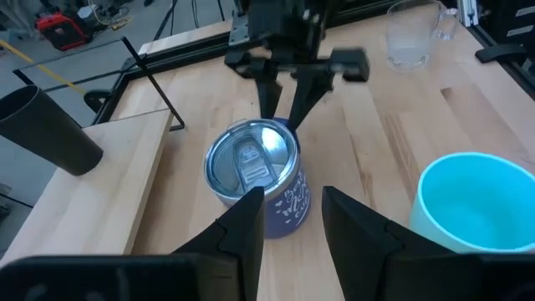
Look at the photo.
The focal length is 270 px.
For the dark tumbler versus the cyan mug, the item nearer the tool tip is the cyan mug.
In this image, the silvery lid sits on the gripper's left.
Depth-wise, along the approach, the silvery lid lies in front of the fingers by 17 centimetres.
